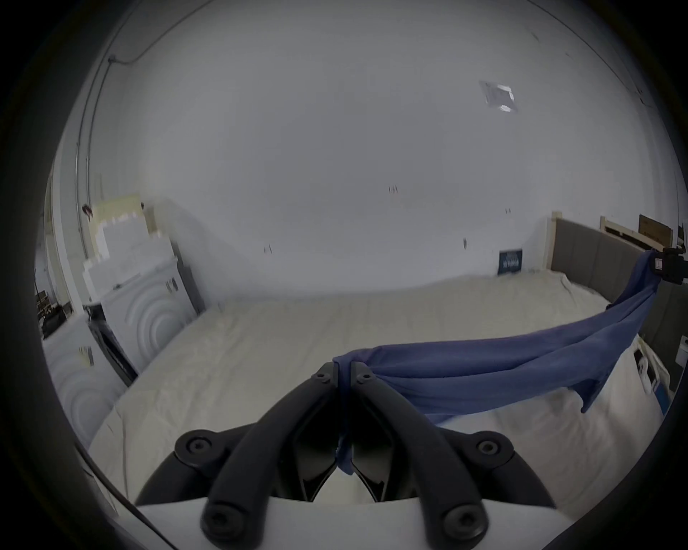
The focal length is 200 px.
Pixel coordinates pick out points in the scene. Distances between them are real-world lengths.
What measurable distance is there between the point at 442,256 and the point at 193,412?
113.7 cm

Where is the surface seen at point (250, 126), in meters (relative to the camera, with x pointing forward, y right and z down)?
(0.739, -0.454, -0.724)

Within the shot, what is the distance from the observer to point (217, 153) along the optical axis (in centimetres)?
79.7

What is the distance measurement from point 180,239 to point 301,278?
2.841 feet

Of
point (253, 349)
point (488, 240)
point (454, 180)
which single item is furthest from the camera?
point (488, 240)

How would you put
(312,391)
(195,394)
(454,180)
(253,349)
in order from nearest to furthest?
1. (312,391)
2. (195,394)
3. (253,349)
4. (454,180)

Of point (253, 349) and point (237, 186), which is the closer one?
point (253, 349)

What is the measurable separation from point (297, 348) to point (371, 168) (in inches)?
30.31

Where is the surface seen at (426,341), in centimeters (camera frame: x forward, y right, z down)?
(56.6, 24.8, 19.9)

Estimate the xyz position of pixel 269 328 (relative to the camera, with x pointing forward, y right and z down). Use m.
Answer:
(0.754, -0.297, 0.210)

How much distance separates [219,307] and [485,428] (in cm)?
122.7

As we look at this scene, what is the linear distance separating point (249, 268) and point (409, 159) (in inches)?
37.70

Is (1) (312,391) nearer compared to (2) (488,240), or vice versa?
(1) (312,391)

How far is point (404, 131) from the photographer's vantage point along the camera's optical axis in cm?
70.9

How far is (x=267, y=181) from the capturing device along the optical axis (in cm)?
84.6

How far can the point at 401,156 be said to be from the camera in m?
0.756

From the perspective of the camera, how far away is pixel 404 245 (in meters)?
0.905

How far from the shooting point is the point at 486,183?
0.742 metres

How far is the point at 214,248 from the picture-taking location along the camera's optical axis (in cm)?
100.6

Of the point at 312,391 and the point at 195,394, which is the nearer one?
the point at 312,391

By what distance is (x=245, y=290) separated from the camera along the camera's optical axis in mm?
1088

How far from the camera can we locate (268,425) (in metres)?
0.053

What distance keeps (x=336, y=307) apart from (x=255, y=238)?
0.544 metres
